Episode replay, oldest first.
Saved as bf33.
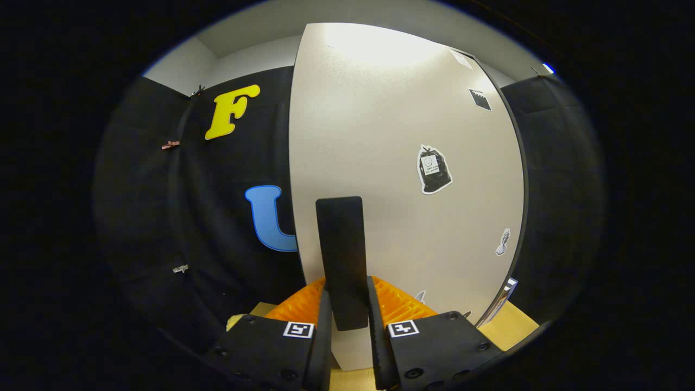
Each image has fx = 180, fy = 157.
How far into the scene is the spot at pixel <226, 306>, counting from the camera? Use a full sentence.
The depth of the spot at pixel <226, 306> is 21 in.
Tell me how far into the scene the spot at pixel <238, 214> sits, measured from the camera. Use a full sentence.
The camera is separated from the spot at pixel <238, 214> by 23 in.
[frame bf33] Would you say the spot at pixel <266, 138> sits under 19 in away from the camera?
no
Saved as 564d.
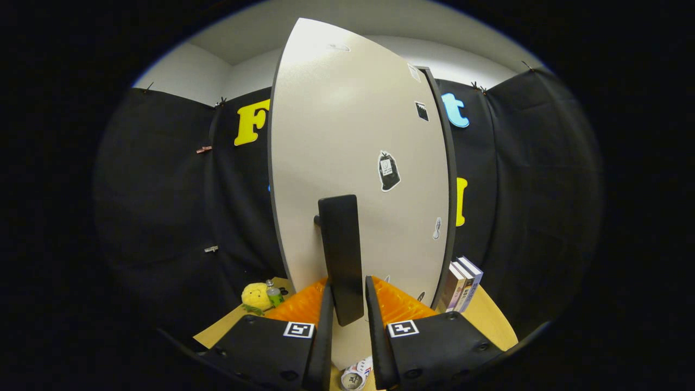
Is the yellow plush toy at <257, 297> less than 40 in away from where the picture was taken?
yes
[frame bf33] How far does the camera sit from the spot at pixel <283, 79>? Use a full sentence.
Measured from the camera, the spot at pixel <283, 79> is 23 in away.
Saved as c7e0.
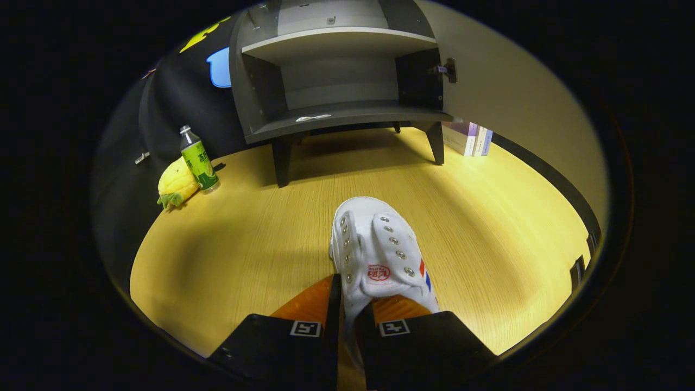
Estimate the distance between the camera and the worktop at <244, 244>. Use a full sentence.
From the viewpoint of this photo, the worktop at <244, 244> is 8 in away.
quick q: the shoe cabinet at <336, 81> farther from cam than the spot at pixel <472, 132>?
yes
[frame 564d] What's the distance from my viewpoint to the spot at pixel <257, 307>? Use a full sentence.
The spot at pixel <257, 307> has a depth from the camera of 20 in.
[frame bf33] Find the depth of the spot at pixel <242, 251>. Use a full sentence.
The image puts the spot at pixel <242, 251> at a depth of 23 in.
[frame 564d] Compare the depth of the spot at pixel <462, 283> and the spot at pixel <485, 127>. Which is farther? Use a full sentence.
Between the spot at pixel <462, 283> and the spot at pixel <485, 127>, the more distant from the lens is the spot at pixel <485, 127>.
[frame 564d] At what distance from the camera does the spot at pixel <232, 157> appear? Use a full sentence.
The z-distance from the camera to the spot at pixel <232, 157> is 31 in.
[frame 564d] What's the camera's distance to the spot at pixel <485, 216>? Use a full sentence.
The z-distance from the camera to the spot at pixel <485, 216> is 34 in.
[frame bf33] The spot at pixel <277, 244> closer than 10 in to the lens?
no
